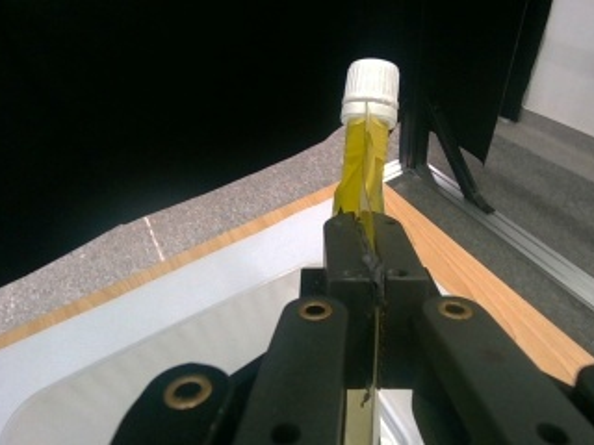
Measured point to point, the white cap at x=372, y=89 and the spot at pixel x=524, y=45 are 1.6 m apart.
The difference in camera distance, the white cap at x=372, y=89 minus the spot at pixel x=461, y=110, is -1.2 m.
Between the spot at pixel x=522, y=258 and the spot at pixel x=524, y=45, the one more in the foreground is the spot at pixel x=522, y=258.
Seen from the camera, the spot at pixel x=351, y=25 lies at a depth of 1.2 m.
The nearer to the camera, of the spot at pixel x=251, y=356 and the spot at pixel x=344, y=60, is the spot at pixel x=251, y=356.
